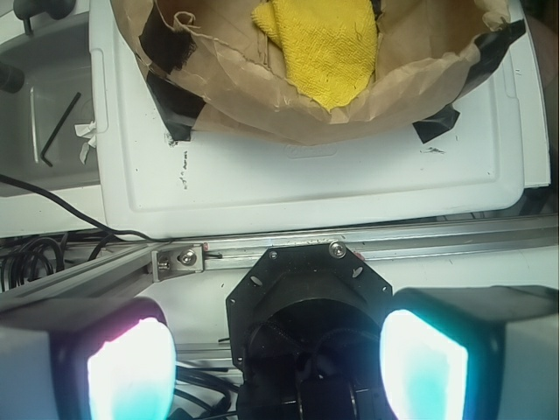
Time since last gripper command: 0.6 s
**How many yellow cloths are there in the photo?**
There is one yellow cloth.

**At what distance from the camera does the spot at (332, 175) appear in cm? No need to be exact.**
28

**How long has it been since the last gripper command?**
0.6 s

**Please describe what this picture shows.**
A gripper with two brightly glowing fingertips is seen from above a workspace with metal rails, a black mount, cables, and a brown paper bag holding a yellow cloth on a white plastic surface.

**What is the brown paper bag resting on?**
A white plastic lid or bin

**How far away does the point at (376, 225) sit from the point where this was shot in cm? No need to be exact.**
28

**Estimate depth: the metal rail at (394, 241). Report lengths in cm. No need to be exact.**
28

